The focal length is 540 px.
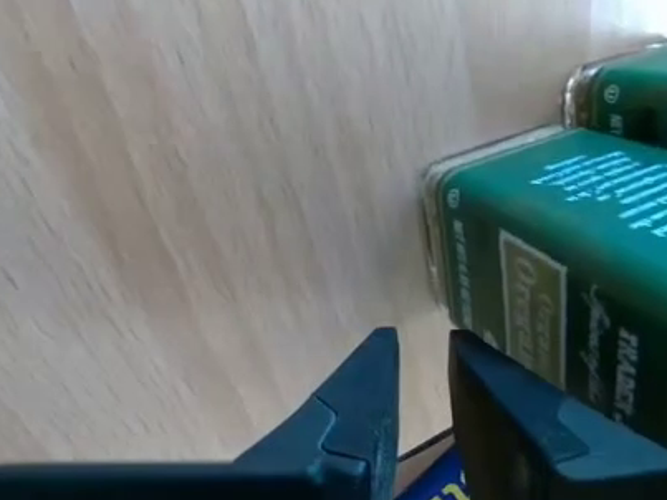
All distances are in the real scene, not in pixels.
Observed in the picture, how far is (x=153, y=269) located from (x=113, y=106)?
31mm

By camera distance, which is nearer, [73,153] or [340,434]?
[340,434]

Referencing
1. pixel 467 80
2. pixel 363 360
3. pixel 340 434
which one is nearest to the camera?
pixel 340 434

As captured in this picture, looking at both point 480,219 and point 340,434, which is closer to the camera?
point 340,434

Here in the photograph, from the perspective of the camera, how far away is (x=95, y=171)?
0.323 ft

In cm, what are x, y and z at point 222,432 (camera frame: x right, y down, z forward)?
(-2.6, 4.4, 12.9)

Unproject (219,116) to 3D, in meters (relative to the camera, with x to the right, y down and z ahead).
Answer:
(-0.021, -0.025, 0.102)

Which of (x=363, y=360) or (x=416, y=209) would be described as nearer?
(x=363, y=360)

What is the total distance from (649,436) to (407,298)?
68mm

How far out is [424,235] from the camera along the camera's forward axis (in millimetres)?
128

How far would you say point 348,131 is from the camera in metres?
0.111

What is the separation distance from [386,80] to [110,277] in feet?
0.220

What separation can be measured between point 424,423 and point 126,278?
0.092 meters

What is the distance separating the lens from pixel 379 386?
77 mm

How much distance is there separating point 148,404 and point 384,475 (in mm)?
68

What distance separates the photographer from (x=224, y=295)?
0.116m

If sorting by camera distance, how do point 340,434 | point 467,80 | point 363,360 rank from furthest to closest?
point 467,80
point 363,360
point 340,434

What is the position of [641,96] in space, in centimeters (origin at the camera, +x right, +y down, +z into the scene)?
(6.3, -3.1, 10.5)

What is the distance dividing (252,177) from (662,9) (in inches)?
4.28

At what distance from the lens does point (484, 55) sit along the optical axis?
0.379 ft

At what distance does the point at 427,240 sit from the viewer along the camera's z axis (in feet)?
0.421

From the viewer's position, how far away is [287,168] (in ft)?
0.361

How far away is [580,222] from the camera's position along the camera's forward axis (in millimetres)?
83
